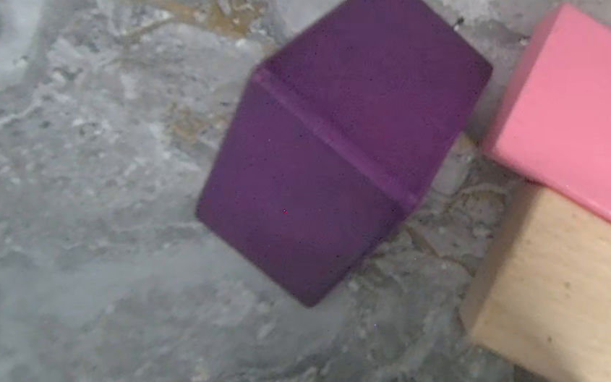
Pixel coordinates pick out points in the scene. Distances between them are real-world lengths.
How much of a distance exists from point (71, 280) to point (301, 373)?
4.6 centimetres

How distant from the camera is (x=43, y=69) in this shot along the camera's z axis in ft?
0.349

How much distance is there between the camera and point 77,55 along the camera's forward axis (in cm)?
10.5

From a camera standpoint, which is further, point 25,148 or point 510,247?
point 25,148

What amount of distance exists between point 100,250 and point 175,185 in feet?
0.059

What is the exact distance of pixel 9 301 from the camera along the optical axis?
0.112m

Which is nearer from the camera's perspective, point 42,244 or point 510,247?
point 510,247

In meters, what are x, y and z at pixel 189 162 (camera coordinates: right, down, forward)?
(-0.021, -0.006, 0.104)

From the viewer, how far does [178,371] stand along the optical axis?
0.109 meters

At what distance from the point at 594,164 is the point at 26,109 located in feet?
0.343

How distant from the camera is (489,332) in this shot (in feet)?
0.269

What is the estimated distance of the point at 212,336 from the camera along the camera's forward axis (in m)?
0.107

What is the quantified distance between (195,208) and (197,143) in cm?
1.2

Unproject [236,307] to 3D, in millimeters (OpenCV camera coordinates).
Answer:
(-12, 21, 105)

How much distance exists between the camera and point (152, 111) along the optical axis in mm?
104

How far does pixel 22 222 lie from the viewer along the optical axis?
0.361 feet
